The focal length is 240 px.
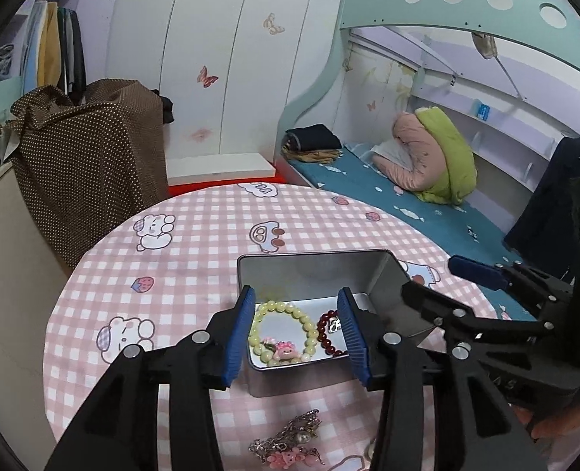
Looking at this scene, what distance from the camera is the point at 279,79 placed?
4.077 feet

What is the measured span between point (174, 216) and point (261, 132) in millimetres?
1281

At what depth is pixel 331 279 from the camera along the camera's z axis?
224 millimetres

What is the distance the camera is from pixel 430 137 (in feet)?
3.833

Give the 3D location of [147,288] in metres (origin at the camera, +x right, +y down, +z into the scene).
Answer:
(-0.150, 0.057, 0.215)

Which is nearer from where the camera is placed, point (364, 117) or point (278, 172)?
point (278, 172)

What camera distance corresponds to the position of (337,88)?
1400 millimetres

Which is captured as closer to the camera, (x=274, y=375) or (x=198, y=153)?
(x=274, y=375)

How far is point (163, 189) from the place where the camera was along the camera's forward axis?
96.3cm

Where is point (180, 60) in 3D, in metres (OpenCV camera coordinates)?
(-0.612, -0.958, 0.940)

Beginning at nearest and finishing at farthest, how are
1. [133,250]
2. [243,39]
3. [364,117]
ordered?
1. [133,250]
2. [243,39]
3. [364,117]

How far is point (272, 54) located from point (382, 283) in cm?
145.3

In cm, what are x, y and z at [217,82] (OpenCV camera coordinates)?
(-42.3, -87.8, 112.0)

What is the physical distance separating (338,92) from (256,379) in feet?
5.666

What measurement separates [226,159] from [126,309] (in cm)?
130.0

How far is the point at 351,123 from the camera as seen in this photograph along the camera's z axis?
1616 mm

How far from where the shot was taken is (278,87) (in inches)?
50.07

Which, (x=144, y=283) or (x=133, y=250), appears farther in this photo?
(x=133, y=250)

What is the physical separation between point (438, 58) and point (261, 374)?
1863 millimetres

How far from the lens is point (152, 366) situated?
6.5 cm

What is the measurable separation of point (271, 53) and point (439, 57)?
112.8cm

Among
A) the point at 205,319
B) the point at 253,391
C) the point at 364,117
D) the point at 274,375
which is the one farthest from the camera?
the point at 364,117

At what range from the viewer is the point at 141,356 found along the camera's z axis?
0.208 feet
